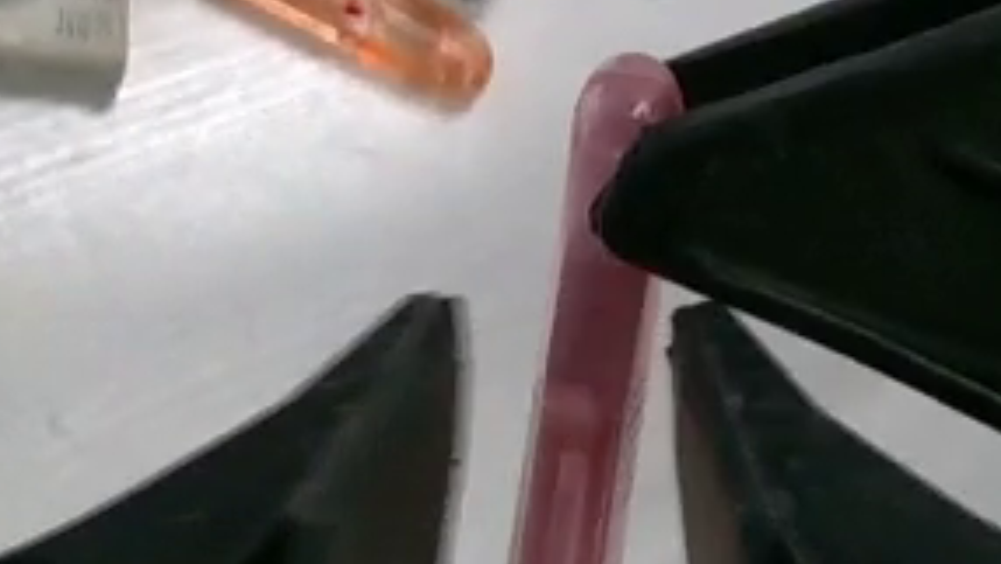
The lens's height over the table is thirteen inches.
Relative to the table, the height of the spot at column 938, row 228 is nine inches.
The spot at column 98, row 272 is zero inches above the table.
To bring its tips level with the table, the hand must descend eight inches.
